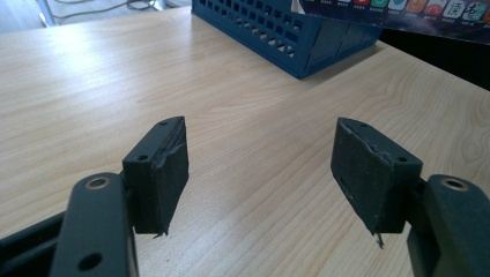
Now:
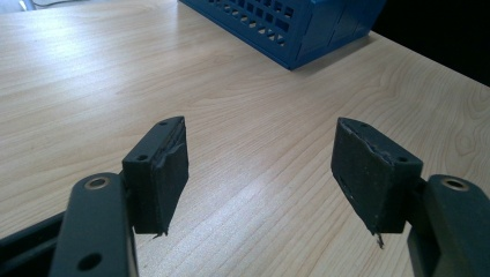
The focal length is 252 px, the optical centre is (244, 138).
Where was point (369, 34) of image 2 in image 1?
[376, 43]
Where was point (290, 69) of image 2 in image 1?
[299, 78]
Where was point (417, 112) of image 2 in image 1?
[424, 119]
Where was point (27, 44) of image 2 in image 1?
[56, 57]
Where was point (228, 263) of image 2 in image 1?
[243, 260]
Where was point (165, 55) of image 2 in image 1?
[181, 66]
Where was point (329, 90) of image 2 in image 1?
[337, 98]
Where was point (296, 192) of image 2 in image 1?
[306, 195]
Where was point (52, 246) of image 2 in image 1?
on the gripper
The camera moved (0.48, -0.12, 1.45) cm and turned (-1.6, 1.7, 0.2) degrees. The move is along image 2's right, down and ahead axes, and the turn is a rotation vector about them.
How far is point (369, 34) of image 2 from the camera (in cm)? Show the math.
Match in image 1: (376, 43)
Lens distortion: small
Without the rotation = (376, 43) rotated by (1.6, -1.7, -0.2) degrees = (368, 36)
Parallax in y = 36 - 34 = 2 px, too small to triangulate
Depth ≈ 46.9 cm
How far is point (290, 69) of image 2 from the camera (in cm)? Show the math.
Match in image 1: (299, 78)
Lens distortion: small
Without the rotation = (299, 78) rotated by (1.6, -1.7, -0.2) degrees = (291, 71)
Parallax in y = 71 - 69 = 2 px, too small to triangulate
Depth ≈ 33.4 cm
